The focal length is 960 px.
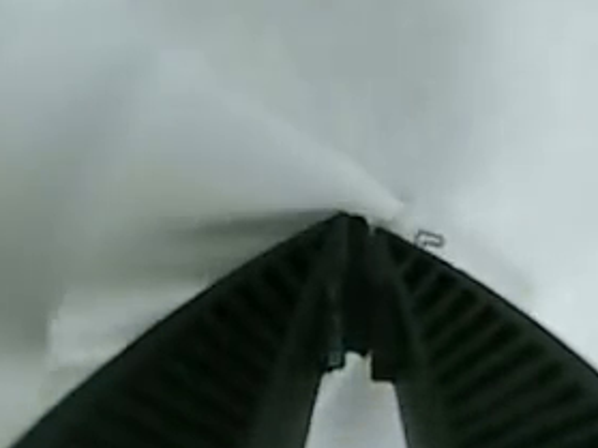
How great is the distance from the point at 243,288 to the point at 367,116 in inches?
1.00

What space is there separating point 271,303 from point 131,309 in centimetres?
2.2

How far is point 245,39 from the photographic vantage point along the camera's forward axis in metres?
0.116

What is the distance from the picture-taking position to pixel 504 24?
115 mm

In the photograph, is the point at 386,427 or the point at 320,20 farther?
the point at 386,427

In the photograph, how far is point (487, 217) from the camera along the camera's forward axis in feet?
0.407

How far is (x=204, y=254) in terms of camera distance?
12.6 cm

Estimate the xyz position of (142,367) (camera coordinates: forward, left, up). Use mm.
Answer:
(105, 16, -14)

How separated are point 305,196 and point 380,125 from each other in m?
0.013

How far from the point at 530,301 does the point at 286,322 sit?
0.036 metres

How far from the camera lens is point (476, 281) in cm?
11.5

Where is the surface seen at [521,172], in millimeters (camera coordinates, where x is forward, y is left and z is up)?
(122, -29, 6)

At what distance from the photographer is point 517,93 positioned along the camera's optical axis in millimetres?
118

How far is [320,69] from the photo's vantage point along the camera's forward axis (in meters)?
0.117

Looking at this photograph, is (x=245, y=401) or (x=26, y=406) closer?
(x=245, y=401)

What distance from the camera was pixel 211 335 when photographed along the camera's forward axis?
109 mm

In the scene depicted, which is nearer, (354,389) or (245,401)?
(245,401)

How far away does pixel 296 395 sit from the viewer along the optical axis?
111 mm

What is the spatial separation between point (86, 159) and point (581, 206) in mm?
63

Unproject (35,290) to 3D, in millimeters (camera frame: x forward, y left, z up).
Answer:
(127, 32, -8)
